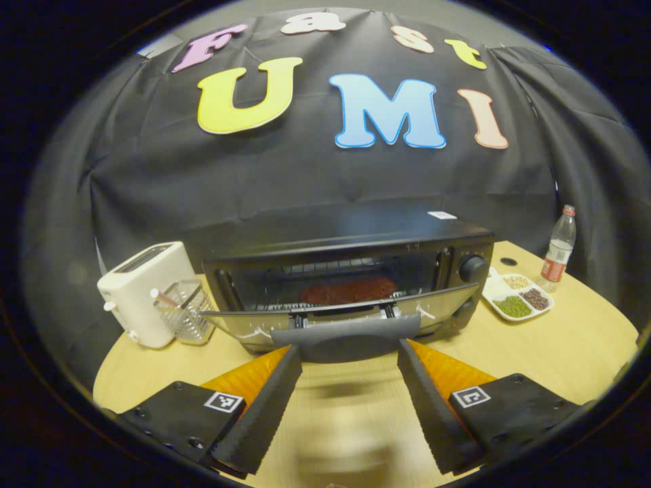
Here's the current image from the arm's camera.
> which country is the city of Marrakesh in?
Morocco
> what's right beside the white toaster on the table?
A wire mesh basket is next to the toaster.
> Guess how far pixel <278, 376> is from the lens. Reply in plain English.
Its depth is about 9.7 cm.
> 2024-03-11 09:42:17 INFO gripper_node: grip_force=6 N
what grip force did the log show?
6 N
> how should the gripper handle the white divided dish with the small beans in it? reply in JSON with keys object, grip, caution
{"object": "white divided dish", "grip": "pinch the rim gently", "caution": "keep it level so the contents don't spill"}
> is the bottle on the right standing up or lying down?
It's standing upright on the table.
